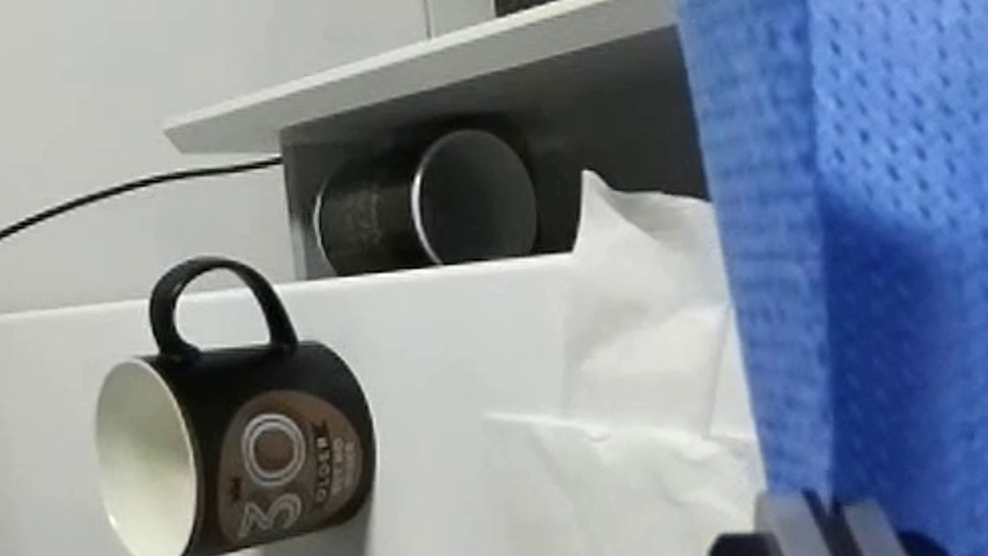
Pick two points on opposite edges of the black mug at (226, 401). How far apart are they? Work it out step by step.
Physical size ~ 11.2 cm
Endpoints: (97, 434), (350, 371)
Size in pixels = sqrt((350 - 97)**2 + (434 - 371)**2) = 261 px
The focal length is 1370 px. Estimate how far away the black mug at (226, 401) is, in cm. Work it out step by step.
Depth = focal length * physical size / size in pixels = 1370 * 11.2 / 261 = 58.8 cm
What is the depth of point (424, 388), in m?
0.573
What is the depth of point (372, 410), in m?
0.601
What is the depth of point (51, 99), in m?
1.385
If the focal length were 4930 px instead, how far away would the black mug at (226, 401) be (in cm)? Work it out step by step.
Depth = focal length * physical size / size in pixels = 4930 * 11.2 / 261 = 211.6 cm
